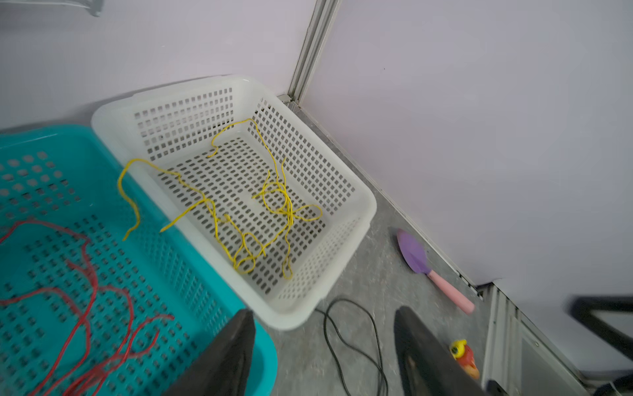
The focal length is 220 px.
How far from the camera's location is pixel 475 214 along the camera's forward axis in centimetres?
51.2

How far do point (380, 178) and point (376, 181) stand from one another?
14mm

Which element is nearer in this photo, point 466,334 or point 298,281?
point 298,281

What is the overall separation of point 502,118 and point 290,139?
39.4 cm

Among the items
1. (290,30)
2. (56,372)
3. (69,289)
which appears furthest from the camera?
(290,30)

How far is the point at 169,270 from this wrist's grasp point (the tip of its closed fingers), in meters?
0.262

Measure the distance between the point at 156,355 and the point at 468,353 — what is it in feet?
1.576

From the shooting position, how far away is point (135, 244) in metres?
0.303

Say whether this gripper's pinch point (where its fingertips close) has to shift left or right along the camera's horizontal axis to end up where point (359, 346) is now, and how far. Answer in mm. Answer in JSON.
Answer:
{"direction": "right", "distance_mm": 65}

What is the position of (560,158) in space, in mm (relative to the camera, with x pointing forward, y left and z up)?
(388, -420, 60)

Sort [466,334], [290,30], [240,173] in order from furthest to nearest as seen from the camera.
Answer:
1. [290,30]
2. [466,334]
3. [240,173]

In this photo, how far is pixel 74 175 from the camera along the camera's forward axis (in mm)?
274

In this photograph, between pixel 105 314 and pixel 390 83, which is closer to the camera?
pixel 105 314

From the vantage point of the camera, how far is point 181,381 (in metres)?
0.059

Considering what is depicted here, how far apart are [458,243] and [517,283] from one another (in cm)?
15.3

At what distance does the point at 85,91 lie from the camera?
29.9 centimetres

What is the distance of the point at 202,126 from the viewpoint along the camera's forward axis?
1.316ft

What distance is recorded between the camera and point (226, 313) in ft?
0.764

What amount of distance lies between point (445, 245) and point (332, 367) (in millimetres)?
424

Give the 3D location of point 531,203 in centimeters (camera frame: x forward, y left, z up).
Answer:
(44.2, -41.9, -1.5)

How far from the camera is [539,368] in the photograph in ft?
1.615

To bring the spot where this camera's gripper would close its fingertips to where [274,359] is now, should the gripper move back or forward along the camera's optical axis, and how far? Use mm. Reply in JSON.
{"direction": "forward", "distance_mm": 128}

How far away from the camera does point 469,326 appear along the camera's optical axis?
1.551 ft

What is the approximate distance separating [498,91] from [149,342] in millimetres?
634

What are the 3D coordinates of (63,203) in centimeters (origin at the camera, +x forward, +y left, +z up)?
(28.3, 32.8, -1.0)

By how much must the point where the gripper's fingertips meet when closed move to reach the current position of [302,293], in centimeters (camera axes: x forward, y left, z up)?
(18.3, 2.2, -6.4)

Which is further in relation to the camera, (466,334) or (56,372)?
(466,334)
